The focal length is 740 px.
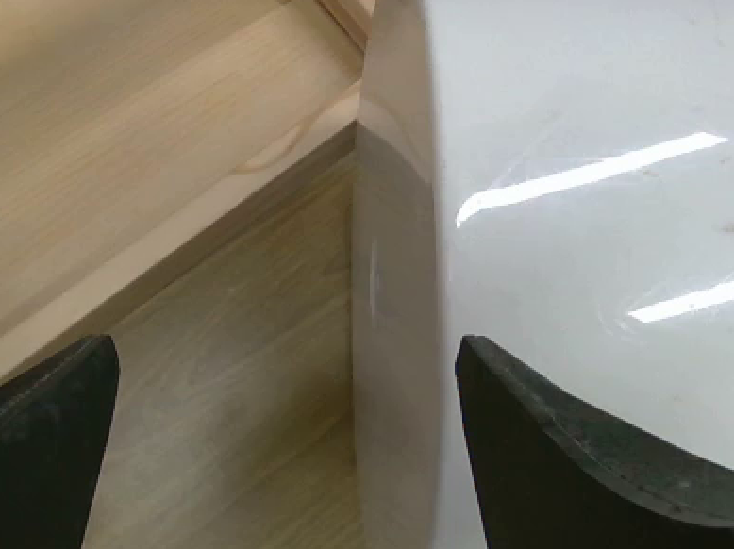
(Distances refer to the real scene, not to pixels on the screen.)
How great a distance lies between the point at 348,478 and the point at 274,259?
0.413 ft

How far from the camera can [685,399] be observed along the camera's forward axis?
0.176 m

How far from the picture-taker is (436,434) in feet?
0.576

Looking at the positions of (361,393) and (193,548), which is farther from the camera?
(193,548)

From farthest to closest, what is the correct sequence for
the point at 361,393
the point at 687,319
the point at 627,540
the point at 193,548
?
the point at 193,548
the point at 361,393
the point at 687,319
the point at 627,540

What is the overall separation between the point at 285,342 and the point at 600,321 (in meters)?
0.256

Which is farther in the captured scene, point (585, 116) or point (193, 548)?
point (193, 548)

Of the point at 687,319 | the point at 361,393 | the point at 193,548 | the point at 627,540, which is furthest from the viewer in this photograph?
the point at 193,548

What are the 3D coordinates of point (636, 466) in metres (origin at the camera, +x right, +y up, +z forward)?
(0.030, -0.021, 0.084)

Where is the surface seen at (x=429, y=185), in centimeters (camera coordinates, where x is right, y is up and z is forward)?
(1.4, 2.1, 17.6)

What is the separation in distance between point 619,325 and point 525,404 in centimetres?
7.4

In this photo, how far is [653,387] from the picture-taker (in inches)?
6.88

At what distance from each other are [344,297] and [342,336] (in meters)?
0.022

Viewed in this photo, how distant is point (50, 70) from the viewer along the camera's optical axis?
1.348 ft

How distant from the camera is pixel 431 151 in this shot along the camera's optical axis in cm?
17.6

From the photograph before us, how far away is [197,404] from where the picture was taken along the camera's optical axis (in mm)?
396

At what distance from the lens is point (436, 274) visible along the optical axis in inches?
6.74

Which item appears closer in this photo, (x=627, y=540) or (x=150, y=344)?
(x=627, y=540)

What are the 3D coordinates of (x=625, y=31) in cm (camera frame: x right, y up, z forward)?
(6.4, 6.1, 18.6)

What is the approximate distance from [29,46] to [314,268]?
0.689ft

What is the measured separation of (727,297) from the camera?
0.175 m

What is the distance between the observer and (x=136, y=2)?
1.391 ft

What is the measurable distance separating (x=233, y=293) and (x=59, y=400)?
294 mm
